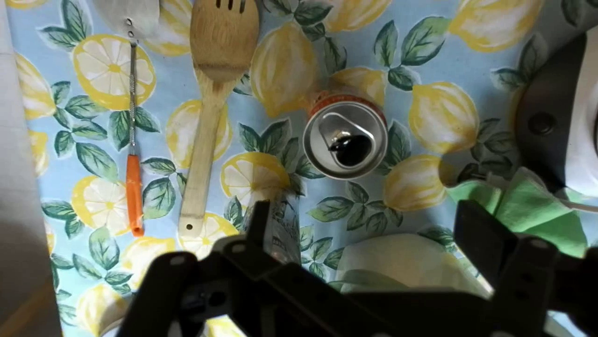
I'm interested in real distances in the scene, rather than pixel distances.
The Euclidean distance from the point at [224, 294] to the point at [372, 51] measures 299 mm.
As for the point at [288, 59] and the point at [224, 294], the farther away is the point at [288, 59].
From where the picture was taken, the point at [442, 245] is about 414 mm away.
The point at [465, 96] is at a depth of 363 mm.
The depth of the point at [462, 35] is 342 mm.
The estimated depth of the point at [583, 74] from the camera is 319 mm.
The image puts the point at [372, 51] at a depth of 346 mm.
